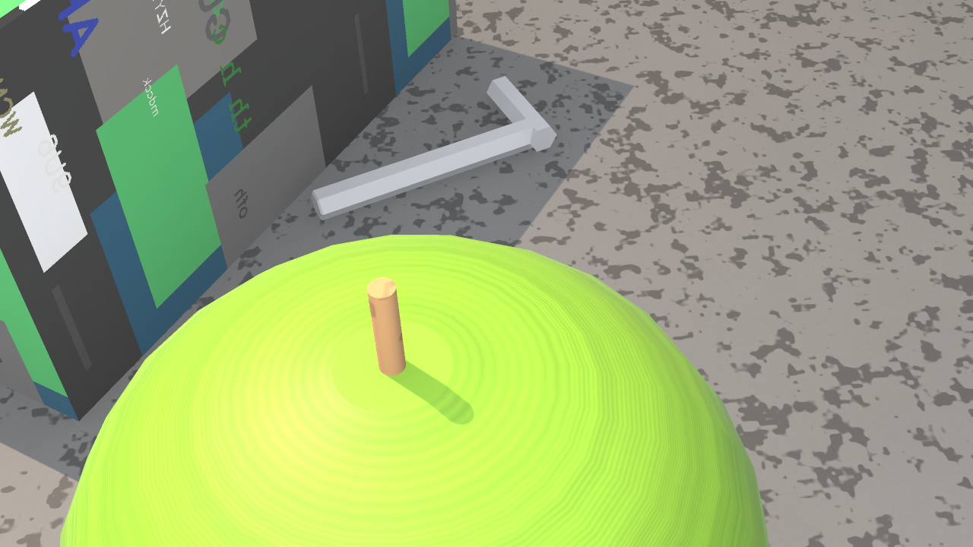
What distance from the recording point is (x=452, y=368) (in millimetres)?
106

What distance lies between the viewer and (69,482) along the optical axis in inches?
7.34

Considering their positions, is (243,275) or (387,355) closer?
(387,355)

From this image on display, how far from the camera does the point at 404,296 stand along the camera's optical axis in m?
0.114

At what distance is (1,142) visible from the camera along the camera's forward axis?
0.524ft

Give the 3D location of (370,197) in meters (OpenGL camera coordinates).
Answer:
(-0.023, 0.015, -0.229)

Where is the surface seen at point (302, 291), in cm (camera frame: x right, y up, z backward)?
(-1.9, -0.2, -11.7)

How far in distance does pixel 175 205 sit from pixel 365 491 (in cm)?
11.3

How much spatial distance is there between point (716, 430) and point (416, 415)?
32mm

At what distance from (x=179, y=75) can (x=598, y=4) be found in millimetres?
124

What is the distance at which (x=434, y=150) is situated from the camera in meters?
0.235

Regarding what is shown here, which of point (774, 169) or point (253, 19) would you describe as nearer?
point (253, 19)

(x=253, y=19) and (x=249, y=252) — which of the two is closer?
(x=253, y=19)

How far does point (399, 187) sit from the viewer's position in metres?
0.231

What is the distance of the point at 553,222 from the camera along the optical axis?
0.742 ft

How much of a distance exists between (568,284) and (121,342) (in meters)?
0.104

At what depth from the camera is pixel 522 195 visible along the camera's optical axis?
9.14 inches
